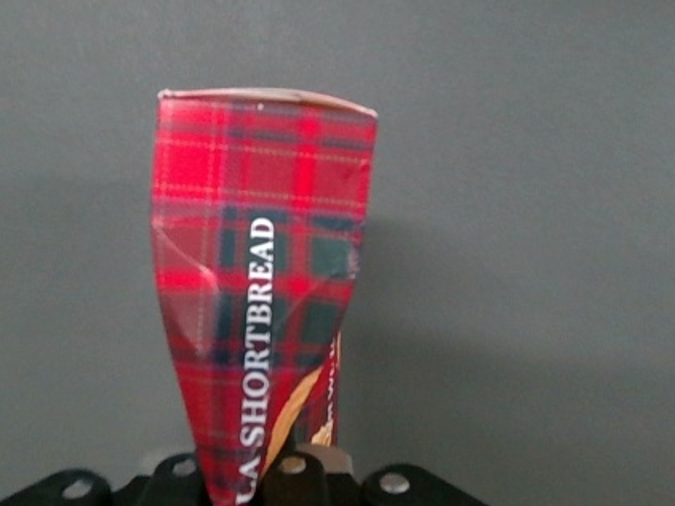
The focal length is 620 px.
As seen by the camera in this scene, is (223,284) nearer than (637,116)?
Yes

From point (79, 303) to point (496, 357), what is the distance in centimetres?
23.1

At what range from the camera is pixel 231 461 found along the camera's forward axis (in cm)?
11.2

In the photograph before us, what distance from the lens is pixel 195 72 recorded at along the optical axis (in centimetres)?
32.5

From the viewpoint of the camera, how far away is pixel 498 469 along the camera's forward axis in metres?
0.36

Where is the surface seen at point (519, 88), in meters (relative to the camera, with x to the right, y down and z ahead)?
(0.098, -0.089, 0.337)

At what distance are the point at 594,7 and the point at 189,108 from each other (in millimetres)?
298

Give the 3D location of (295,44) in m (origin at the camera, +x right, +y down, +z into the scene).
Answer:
(-0.023, -0.113, 0.327)

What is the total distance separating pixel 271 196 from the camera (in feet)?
0.37

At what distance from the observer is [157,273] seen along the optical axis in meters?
0.11

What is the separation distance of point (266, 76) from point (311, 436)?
23.4 cm

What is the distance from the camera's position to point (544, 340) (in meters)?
0.35

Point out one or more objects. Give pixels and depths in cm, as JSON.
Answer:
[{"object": "red cookie box", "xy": [258, 300], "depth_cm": 11.2}]

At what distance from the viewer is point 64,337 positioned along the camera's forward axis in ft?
1.10

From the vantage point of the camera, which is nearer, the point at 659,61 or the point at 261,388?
the point at 261,388

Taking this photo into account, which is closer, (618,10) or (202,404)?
(202,404)

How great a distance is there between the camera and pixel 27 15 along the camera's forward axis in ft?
1.04
